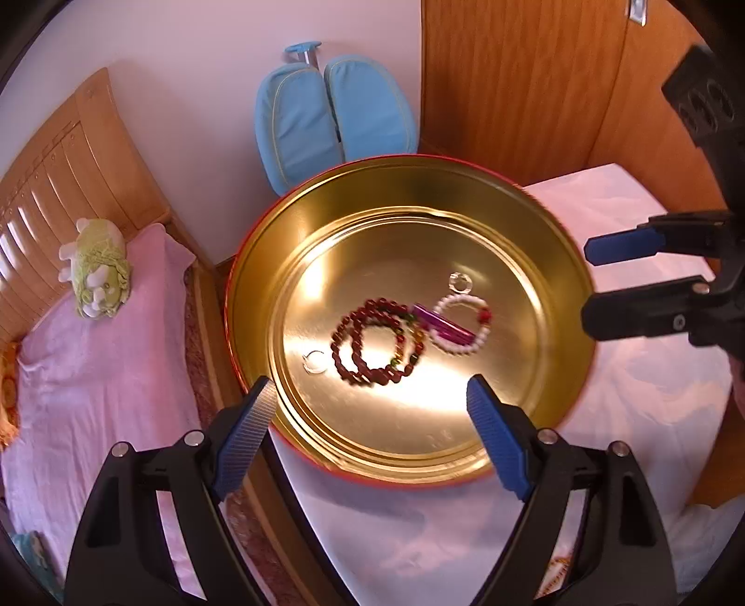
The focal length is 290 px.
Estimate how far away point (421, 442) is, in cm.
19.4
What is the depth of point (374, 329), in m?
0.242
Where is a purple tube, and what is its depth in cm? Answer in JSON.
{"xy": [446, 329], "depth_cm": 23.2}
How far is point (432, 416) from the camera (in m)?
0.204
